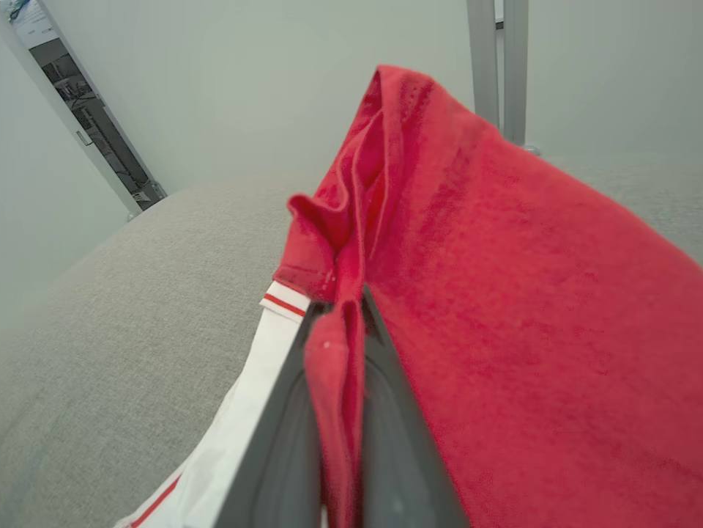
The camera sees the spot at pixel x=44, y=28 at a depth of 766 mm.
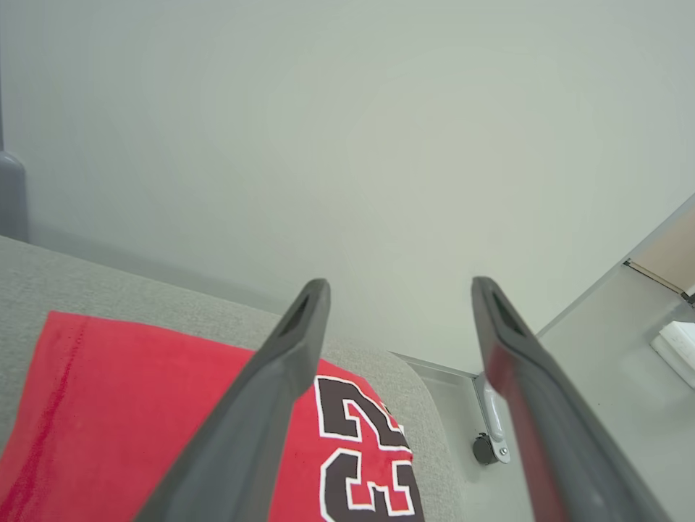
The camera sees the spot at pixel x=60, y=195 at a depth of 558 mm.
